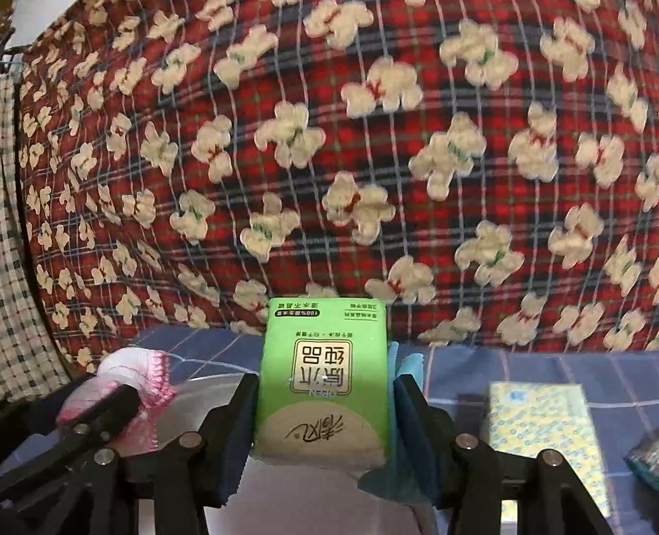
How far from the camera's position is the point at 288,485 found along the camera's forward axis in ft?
0.595

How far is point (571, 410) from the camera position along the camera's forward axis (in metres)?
0.157

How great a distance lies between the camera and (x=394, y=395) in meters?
0.105

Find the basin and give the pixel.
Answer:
[313,531]

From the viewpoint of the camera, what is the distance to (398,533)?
0.131m

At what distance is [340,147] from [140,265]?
1.320ft

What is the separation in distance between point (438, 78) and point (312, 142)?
13.9 cm

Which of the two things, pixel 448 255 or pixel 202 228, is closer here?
pixel 448 255

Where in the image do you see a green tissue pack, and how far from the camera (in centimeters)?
(323, 382), 10.2 centimeters

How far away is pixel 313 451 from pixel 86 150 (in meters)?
0.571

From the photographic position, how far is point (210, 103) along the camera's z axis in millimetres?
297

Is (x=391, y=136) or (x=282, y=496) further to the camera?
(x=391, y=136)

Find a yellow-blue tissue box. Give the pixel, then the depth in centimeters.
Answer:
(541, 427), 15.3 centimeters

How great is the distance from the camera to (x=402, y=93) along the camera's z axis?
0.812 feet

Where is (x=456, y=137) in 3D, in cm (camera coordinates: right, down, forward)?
(11.8, -12.5, 25.1)

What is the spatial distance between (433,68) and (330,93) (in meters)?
0.102

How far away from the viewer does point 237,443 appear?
3.08 inches

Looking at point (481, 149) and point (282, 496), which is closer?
point (282, 496)

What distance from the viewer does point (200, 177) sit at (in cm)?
33.4

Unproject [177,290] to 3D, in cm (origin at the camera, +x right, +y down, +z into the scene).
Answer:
(-24.6, 3.3, 45.0)
